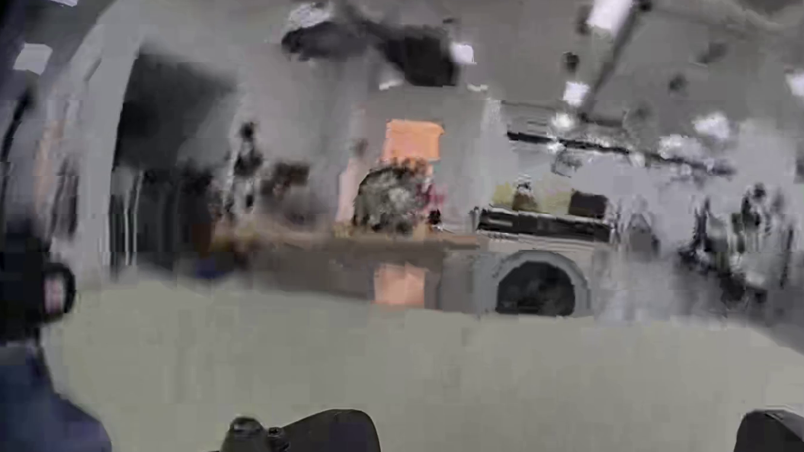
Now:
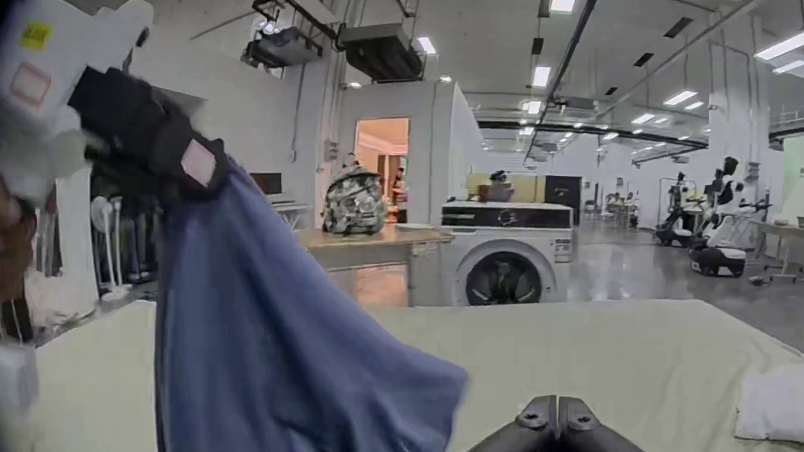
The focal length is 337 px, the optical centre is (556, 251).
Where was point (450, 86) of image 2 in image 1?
[483, 94]
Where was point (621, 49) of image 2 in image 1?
[655, 70]
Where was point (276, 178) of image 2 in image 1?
[304, 170]
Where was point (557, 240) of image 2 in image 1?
[595, 254]
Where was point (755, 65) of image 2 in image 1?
[787, 94]
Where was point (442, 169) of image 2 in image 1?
[472, 177]
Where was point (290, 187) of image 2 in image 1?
[317, 180]
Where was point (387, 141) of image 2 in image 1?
[417, 145]
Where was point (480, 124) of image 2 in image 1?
[510, 136]
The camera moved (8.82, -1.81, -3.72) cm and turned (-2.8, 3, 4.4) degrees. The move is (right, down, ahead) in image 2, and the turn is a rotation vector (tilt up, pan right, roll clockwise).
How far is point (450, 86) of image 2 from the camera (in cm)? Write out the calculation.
Same point in image 1: (483, 94)
Lens distortion: too large to triangulate
Depth ~ 583.7 cm
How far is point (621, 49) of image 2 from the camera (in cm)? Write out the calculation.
Same point in image 1: (655, 70)
Lens distortion: too large to triangulate
Depth ~ 748.8 cm
